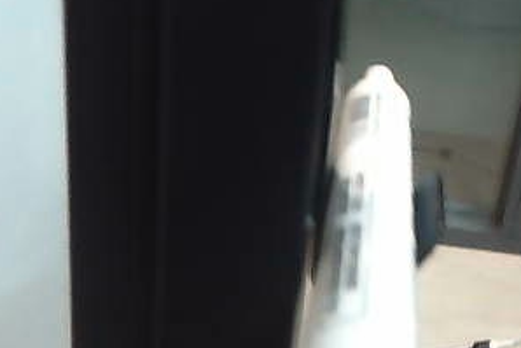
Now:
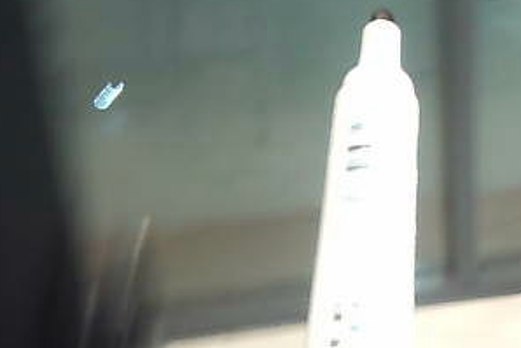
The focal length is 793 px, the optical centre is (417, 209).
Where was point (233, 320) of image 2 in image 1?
hidden
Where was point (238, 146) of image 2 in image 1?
hidden
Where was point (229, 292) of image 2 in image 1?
hidden
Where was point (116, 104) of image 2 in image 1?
out of view
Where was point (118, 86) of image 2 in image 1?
out of view
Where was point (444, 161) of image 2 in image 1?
out of view
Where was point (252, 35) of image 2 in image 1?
out of view
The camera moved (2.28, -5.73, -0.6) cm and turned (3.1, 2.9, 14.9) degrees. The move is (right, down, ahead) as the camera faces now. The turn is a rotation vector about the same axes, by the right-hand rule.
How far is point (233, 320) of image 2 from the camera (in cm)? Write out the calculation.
Same point in image 1: hidden, so can't triangulate
Estimated depth ≈ 158.9 cm
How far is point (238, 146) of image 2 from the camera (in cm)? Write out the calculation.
Same point in image 1: hidden, so can't triangulate
Estimated depth ≈ 149.9 cm
